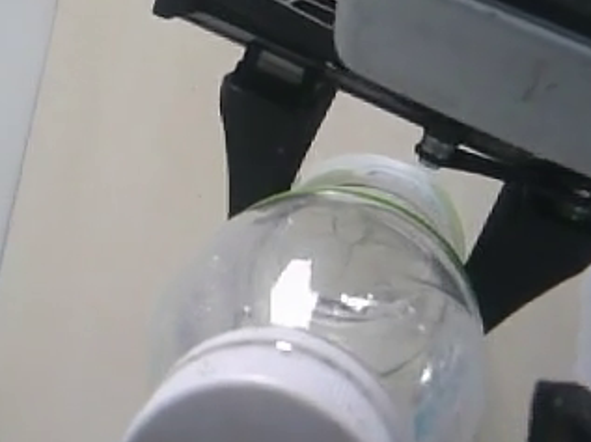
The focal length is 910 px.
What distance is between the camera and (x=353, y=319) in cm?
14.7

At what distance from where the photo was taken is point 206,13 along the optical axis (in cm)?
21.7

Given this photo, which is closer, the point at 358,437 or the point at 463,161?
the point at 358,437

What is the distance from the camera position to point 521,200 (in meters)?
0.194

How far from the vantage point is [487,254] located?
7.89 inches

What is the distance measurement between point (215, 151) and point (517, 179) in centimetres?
25.0

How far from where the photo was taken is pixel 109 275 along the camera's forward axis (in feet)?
1.400

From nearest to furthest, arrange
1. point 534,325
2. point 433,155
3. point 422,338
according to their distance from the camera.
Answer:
point 422,338, point 433,155, point 534,325

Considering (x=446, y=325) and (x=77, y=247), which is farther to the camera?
(x=77, y=247)

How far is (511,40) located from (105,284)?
323mm

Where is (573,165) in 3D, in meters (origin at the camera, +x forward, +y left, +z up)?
(0.142, -0.042, 0.009)

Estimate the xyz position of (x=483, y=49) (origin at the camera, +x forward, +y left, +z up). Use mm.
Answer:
(134, -27, 25)

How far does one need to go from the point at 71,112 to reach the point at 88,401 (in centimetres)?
15.6

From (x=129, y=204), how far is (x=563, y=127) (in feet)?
1.047

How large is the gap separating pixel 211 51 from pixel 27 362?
0.173 metres

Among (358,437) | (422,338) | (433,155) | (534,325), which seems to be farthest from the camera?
(534,325)

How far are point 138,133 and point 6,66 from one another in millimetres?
78

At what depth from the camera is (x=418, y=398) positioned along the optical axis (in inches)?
5.74

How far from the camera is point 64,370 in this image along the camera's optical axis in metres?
0.418

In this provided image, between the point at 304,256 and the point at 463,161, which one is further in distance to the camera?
the point at 463,161

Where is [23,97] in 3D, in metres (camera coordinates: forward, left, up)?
(0.466, 0.140, 0.063)

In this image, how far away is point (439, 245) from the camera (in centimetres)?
18.2

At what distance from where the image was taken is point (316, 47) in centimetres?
20.8
